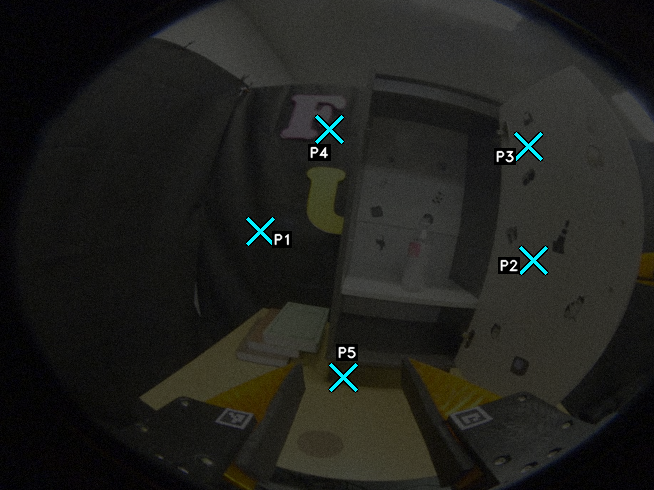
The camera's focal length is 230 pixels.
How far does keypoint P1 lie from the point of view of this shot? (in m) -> 1.003
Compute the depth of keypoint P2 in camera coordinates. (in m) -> 0.272
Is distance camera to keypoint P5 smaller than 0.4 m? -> no
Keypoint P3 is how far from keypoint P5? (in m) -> 0.837
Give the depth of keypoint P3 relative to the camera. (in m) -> 0.277
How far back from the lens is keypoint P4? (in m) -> 0.970
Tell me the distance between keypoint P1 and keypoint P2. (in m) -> 0.987
